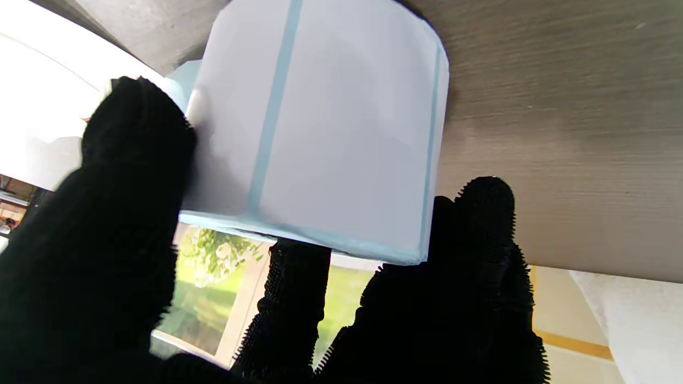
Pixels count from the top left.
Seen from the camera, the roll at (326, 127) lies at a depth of 0.067 metres.
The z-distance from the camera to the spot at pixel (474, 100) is 0.109 metres.
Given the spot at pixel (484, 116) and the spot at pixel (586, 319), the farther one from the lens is the spot at pixel (586, 319).
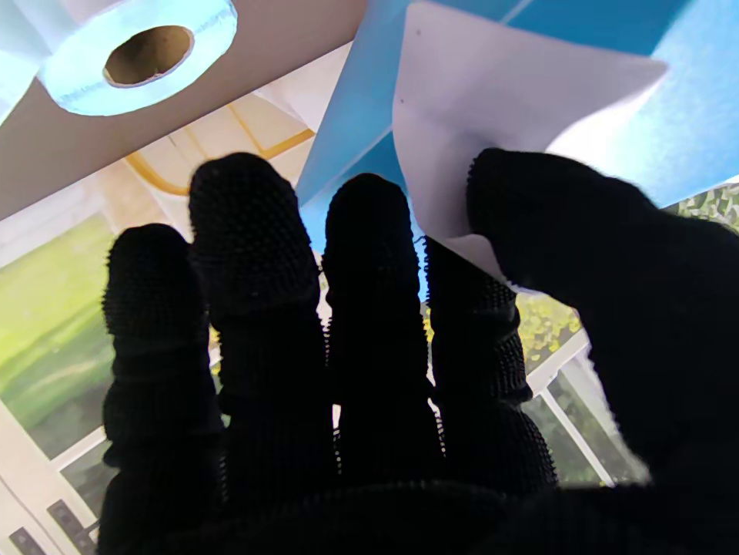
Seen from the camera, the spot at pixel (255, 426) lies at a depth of 0.081 metres.
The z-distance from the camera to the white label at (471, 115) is 0.096 metres.
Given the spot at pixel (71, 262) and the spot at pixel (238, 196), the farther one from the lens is the spot at pixel (71, 262).
